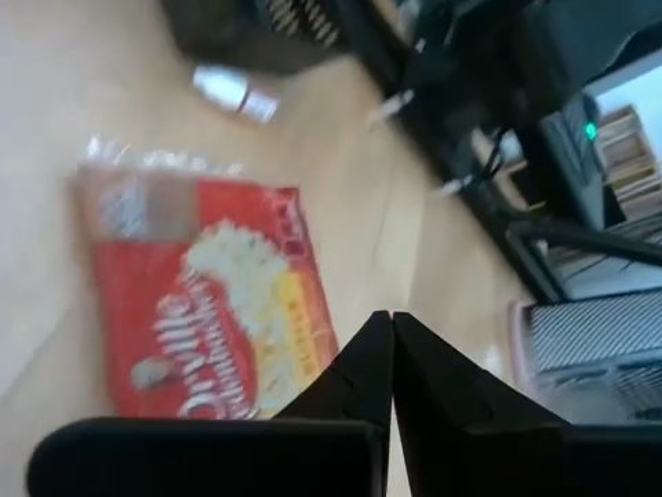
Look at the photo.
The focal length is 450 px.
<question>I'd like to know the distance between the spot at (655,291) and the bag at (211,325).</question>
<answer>~41.6 centimeters</answer>
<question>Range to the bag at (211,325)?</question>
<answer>~19.6 centimeters</answer>
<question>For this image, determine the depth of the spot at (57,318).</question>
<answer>~15.7 centimeters</answer>
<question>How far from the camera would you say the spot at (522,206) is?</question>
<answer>~60.0 centimeters</answer>
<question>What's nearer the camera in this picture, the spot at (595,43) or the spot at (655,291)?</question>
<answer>the spot at (595,43)</answer>
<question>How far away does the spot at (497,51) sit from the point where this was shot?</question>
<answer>~37.8 centimeters</answer>
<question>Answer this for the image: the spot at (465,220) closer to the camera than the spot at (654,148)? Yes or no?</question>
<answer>yes</answer>
